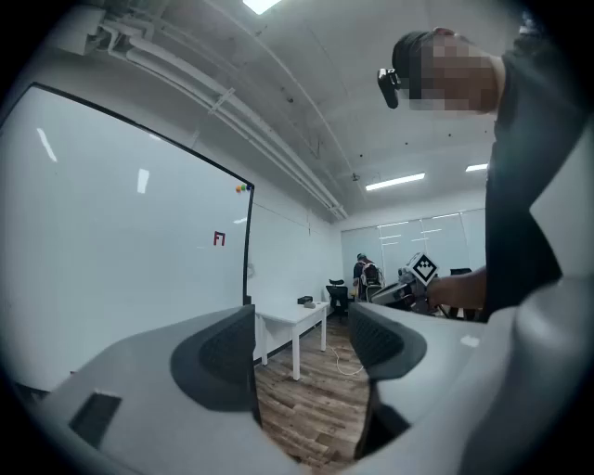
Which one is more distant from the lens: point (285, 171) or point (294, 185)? It would be point (294, 185).
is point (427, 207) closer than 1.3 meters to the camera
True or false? False
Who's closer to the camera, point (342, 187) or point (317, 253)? Pretty sure it's point (317, 253).
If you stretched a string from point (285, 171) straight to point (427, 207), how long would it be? Around 3.67 meters.
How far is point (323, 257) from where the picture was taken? Its depth is about 3.38 meters.
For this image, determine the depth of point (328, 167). I'd say 3.04 meters.
